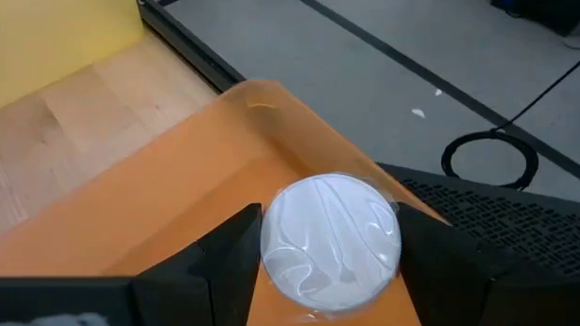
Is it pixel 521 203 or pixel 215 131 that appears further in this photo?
pixel 521 203

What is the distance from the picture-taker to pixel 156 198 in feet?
0.609

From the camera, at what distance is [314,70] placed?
4.763 ft

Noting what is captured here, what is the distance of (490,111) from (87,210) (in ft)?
5.102

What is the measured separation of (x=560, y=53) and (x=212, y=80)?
199.7 cm

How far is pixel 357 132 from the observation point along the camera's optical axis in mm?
1261

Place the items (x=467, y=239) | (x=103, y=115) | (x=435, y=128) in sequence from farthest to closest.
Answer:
(x=435, y=128)
(x=103, y=115)
(x=467, y=239)

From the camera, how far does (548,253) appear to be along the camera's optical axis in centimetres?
47.0

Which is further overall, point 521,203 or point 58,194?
point 521,203

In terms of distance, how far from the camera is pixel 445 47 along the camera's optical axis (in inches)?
60.99

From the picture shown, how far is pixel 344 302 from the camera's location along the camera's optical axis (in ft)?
0.278

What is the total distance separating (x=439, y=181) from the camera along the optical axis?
20.84 inches

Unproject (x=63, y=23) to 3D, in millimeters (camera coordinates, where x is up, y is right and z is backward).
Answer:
(110, -178, -240)

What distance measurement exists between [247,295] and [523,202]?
1.938ft

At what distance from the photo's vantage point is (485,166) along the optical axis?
3.652ft

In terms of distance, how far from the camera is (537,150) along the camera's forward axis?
4.040 feet

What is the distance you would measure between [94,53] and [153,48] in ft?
0.161

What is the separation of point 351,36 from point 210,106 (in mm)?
1595

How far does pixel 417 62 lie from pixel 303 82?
581mm

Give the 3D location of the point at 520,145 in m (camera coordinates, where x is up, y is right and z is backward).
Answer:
(0.053, 0.710, -0.919)

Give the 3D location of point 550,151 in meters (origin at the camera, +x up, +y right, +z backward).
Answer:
(0.047, 1.073, -1.230)

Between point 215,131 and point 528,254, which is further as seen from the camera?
point 528,254

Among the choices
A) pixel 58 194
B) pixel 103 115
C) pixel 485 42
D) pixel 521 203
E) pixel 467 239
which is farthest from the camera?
pixel 485 42
